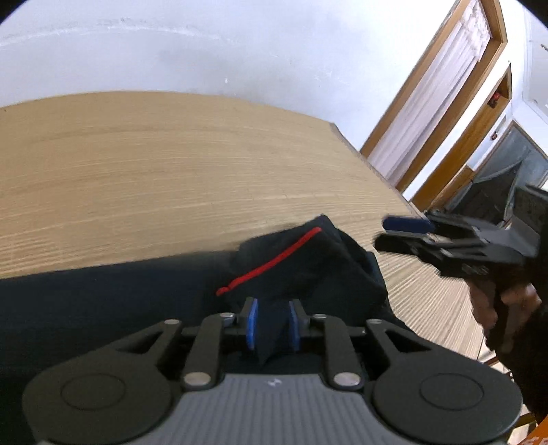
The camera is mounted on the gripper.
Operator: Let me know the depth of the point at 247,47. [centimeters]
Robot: ~48.5 cm
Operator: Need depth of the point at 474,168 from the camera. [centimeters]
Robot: ~255.6 cm
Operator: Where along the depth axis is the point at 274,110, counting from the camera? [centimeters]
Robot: ~65.0 cm
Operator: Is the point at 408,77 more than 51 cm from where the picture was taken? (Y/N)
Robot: Y
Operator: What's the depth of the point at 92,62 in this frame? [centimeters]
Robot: ~32.5 cm
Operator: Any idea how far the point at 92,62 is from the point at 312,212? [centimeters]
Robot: ~54.7 cm
